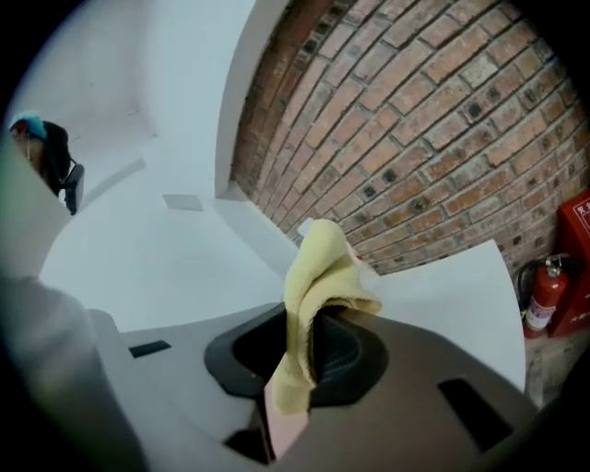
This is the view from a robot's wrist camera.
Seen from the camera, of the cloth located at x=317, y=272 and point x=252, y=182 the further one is point x=252, y=182.
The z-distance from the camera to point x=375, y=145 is three hundred six millimetres.
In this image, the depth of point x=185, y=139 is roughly four hundred eighty-seven millimetres.
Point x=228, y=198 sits seven hundred forty-three millimetres from the camera.
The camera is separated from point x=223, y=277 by seven hundred millimetres.
